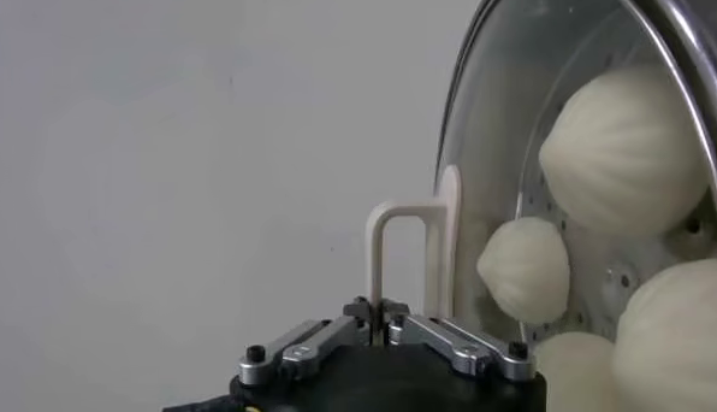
<question>Which of these two is further from the camera: the surface at (386, 171), the surface at (470, 135)?</question>
<answer>The surface at (386, 171)</answer>
<question>Give the depth of the surface at (504, 242) relative to the camera.</question>
<answer>27.9 cm</answer>
<question>What distance is the surface at (148, 135) from the camera at?</question>
<answer>53.0 cm</answer>
<question>Given 40 cm, is the surface at (123, 142) nearer the camera than that? Reply YES or NO.</question>
<answer>NO</answer>
<question>Depth to the surface at (100, 342), please.</question>
<answer>57.3 cm</answer>
<question>From where this photo was taken, how far away is the surface at (240, 336)?</question>
<answer>57.2 cm</answer>
